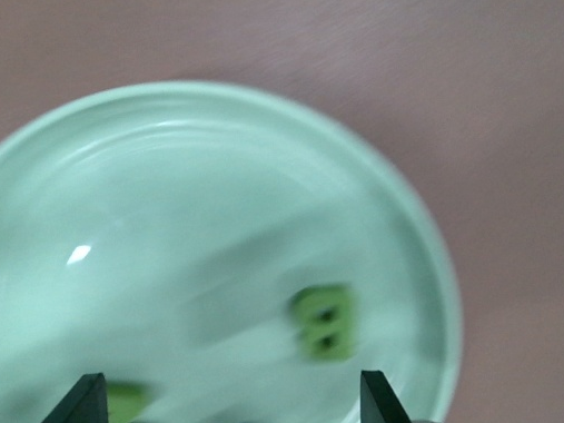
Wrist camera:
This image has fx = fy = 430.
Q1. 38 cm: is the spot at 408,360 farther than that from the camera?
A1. no

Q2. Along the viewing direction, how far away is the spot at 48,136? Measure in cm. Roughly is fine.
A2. 14 cm

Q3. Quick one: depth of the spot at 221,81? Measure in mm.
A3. 162 mm

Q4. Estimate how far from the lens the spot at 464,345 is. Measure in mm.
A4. 189 mm

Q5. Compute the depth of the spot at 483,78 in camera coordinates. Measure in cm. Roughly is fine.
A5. 17 cm

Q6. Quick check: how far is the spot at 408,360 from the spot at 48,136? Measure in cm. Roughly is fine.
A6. 16 cm

